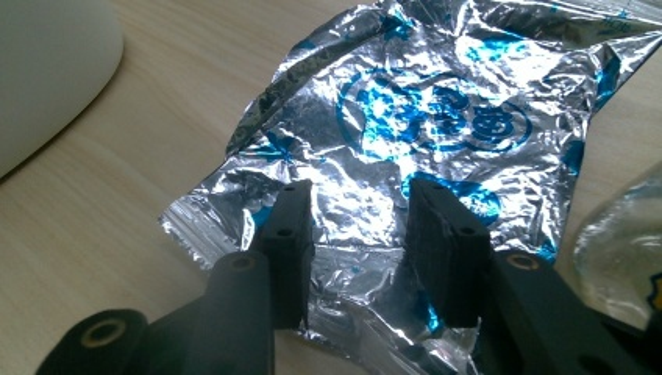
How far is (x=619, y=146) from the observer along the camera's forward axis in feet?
0.420

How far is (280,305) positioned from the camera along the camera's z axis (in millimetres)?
73

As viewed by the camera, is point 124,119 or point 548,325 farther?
point 124,119

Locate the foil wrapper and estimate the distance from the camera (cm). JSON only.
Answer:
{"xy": [422, 133], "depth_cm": 11.4}

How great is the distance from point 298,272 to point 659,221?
117 millimetres

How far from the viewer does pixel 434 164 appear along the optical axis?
107 millimetres

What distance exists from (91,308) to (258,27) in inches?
5.71

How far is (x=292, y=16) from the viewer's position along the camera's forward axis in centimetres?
18.0

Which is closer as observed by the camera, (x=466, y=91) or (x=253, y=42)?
(x=466, y=91)

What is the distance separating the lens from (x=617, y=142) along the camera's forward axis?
12.9 cm

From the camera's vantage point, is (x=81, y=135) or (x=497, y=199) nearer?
(x=497, y=199)

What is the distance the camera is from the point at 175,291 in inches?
4.27

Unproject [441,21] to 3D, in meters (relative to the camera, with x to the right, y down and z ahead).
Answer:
(0.047, -0.070, 0.143)

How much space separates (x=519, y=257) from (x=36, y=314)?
0.457 ft

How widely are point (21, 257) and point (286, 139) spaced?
0.101m

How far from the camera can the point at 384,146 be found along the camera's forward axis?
112 millimetres

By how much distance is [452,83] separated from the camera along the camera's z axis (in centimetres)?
12.6

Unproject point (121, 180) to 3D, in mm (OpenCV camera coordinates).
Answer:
(-82, -3, 131)
